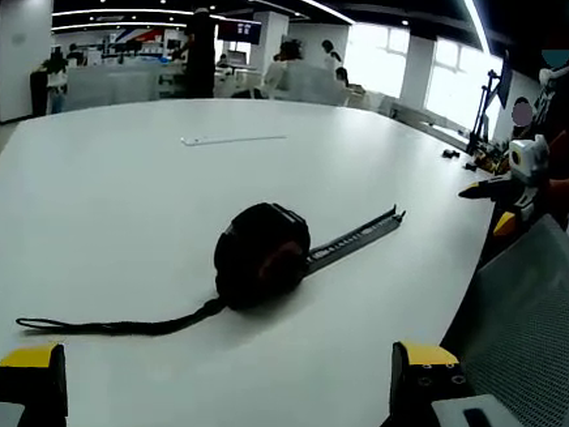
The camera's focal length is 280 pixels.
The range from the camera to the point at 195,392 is 162 mm.
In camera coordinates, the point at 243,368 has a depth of 189 mm.
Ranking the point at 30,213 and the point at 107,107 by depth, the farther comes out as the point at 107,107.
